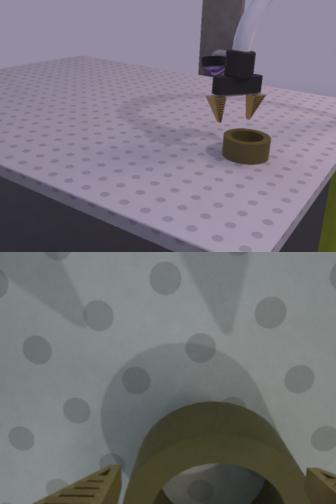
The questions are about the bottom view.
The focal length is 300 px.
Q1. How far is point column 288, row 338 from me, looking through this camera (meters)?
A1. 0.182

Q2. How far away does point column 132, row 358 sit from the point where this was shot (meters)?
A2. 0.192

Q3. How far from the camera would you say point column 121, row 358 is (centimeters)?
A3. 19.3

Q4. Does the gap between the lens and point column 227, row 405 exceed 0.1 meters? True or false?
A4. true

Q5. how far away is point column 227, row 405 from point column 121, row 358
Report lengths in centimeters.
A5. 7.4

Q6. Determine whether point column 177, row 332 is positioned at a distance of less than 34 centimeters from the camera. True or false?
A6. true

